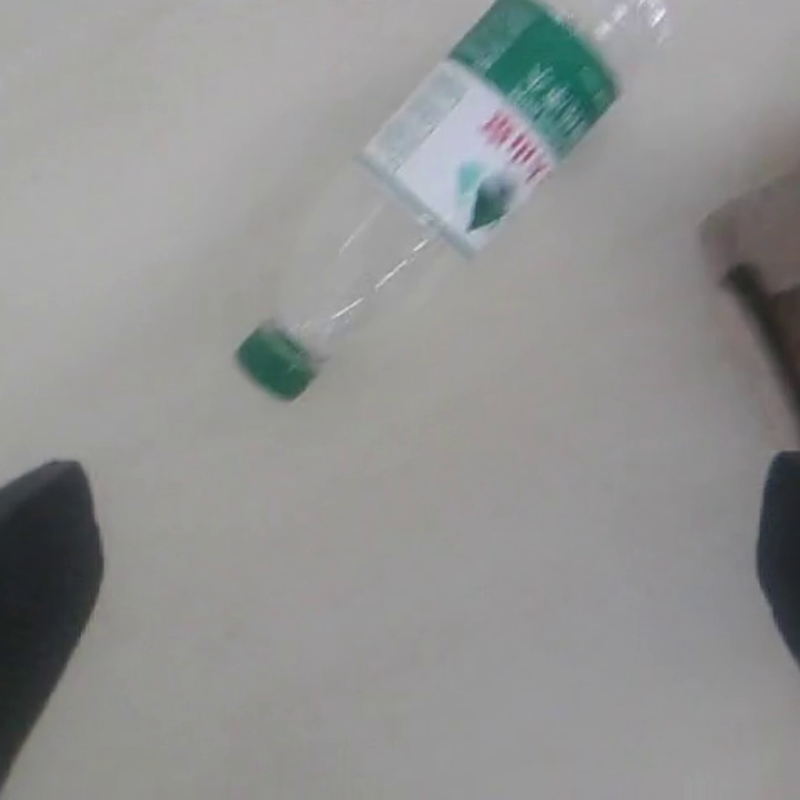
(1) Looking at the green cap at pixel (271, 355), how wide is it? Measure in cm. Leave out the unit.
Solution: 3.2
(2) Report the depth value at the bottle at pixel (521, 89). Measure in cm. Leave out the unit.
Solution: 31.1
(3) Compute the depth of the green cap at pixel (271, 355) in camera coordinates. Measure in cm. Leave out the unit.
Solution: 34.3
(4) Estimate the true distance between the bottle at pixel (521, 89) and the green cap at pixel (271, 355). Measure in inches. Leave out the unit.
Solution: 5.7
